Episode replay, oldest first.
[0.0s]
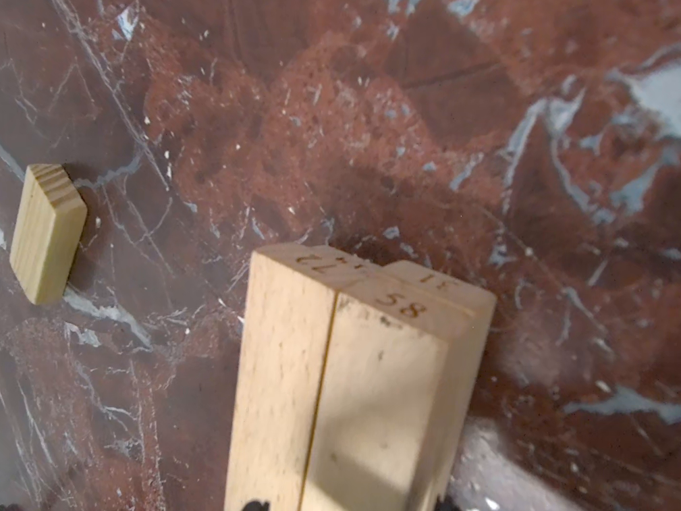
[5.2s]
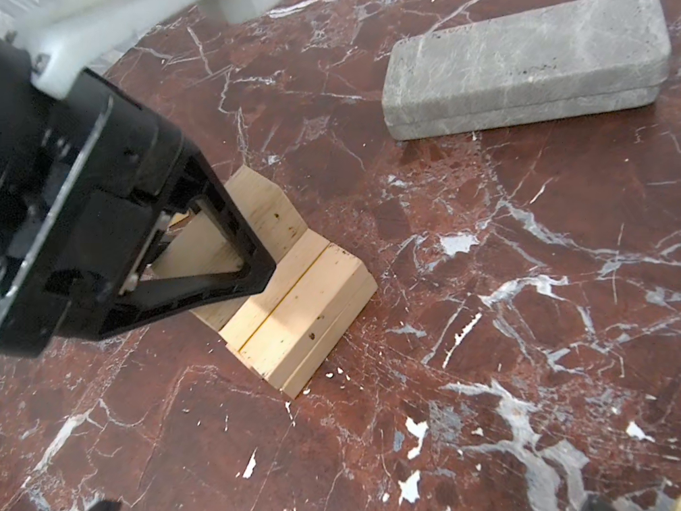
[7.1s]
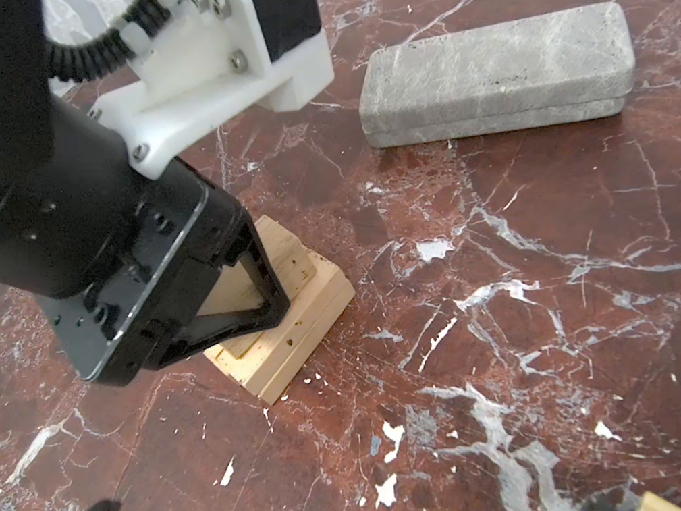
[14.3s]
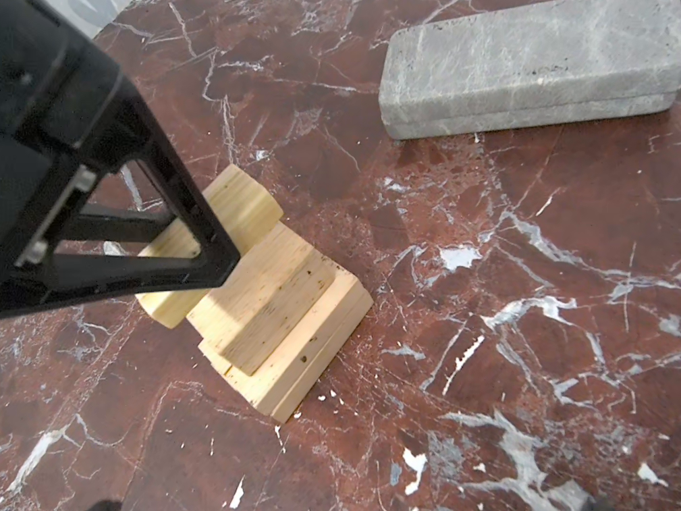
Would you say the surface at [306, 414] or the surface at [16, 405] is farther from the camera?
The surface at [16, 405].
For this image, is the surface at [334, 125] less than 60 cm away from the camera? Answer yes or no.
Yes.
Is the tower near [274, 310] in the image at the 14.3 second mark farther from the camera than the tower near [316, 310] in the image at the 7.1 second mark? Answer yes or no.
No.
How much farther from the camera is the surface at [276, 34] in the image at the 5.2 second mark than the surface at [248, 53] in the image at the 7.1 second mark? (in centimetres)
31.8 cm.
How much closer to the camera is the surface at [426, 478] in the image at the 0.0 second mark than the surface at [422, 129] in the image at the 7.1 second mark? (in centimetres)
20.8 cm.
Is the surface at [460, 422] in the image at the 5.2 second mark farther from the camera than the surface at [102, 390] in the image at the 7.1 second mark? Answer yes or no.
No.
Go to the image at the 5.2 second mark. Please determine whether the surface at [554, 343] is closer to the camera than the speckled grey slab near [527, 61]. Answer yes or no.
Yes.
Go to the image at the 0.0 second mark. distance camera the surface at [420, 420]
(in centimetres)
8.5 cm.
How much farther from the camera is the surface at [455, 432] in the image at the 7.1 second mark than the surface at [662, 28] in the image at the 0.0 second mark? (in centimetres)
12.7 cm.
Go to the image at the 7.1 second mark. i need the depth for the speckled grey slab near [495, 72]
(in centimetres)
27.9 cm.
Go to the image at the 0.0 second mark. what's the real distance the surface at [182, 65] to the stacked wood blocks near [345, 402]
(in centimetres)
11.8 cm.
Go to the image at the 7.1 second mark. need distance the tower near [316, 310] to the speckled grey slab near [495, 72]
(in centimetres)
17.4 cm.
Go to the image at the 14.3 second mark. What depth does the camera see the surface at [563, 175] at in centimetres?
25.0 cm.
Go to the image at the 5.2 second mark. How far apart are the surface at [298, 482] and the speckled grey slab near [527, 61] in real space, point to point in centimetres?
25.2 cm.
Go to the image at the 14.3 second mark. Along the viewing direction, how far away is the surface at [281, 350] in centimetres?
21.8 cm.
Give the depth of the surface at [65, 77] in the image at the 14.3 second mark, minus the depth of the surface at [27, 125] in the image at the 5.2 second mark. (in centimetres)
-3.1 cm.
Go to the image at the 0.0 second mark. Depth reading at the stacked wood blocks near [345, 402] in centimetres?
9.5 cm.
